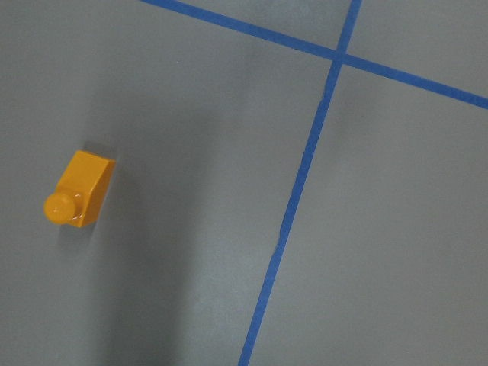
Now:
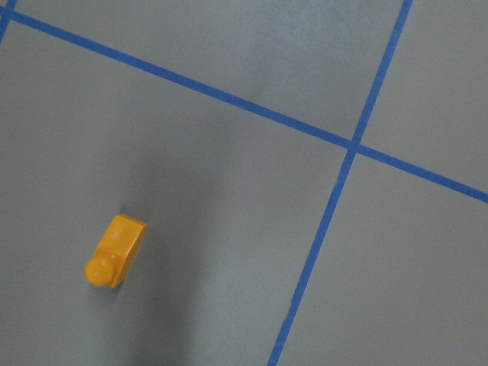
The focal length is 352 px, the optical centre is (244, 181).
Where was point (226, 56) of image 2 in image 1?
out of view
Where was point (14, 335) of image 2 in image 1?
out of view
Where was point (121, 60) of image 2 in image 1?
out of view
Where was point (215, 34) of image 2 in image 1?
out of view
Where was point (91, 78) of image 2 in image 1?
out of view
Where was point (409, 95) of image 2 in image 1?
out of view
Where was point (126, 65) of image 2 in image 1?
out of view
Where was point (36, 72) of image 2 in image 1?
out of view
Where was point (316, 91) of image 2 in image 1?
out of view
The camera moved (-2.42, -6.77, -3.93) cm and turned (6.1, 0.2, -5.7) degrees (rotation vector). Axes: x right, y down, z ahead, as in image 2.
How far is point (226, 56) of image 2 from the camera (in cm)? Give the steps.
In image 1: out of view, so can't triangulate
Estimated depth ≈ 39.3 cm
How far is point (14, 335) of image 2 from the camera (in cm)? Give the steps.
In image 1: out of view, so can't triangulate
Estimated depth ≈ 37.4 cm
